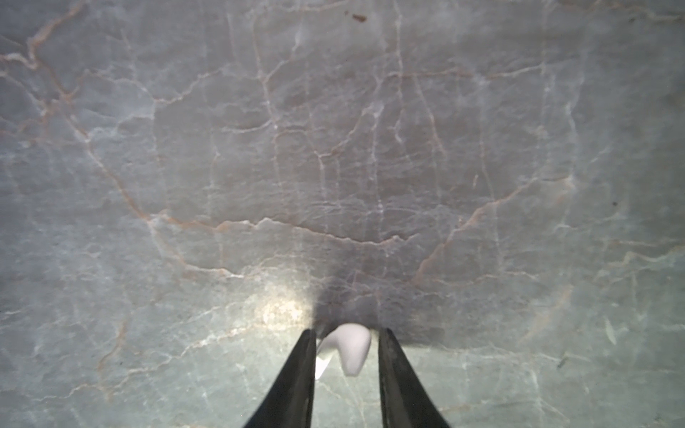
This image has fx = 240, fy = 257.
The distance between the camera and the spot at (x=110, y=383) comes out to 11.5 centimeters.
The z-distance from the camera to the spot at (x=319, y=39) is 7.8 centimeters.
From the viewpoint of this photo, the spot at (x=415, y=294) is 9.4 centimeters away.
From the viewpoint of this photo, the spot at (x=562, y=102) is 7.7 centimeters away.
The spot at (x=260, y=81) lies at roughly 8.2 centimeters from the camera.
